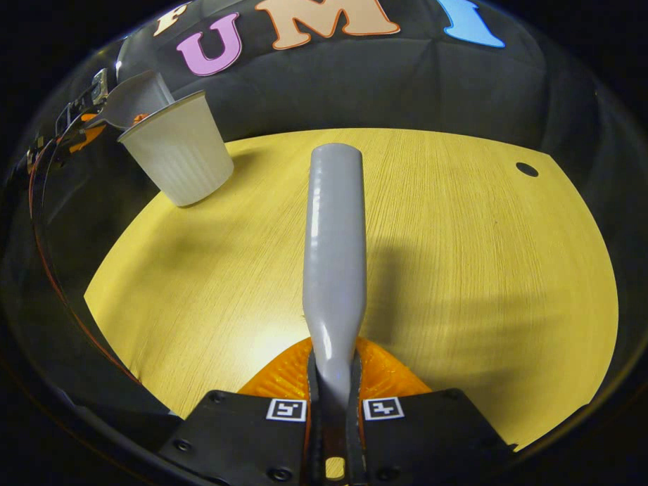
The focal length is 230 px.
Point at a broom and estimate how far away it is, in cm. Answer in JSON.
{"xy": [335, 241], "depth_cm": 11.4}
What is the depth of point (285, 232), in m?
0.24
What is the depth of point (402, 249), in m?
0.20
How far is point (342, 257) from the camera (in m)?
0.11
